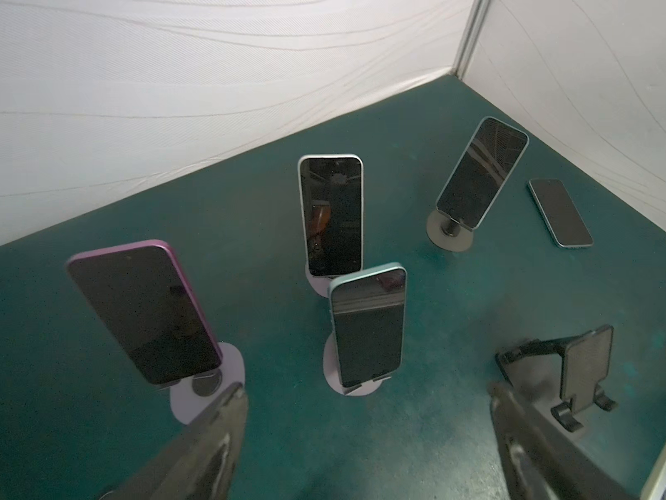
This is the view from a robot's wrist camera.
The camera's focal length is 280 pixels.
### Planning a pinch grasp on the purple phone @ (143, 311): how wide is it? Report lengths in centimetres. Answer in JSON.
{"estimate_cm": 7.3}

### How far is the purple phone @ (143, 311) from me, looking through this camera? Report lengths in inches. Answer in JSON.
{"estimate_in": 9.3}

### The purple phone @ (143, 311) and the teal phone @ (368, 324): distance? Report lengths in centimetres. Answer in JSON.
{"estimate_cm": 19.2}

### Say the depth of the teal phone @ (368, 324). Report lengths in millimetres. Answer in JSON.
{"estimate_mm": 261}

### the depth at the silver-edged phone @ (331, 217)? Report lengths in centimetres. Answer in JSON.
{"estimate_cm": 32.7}

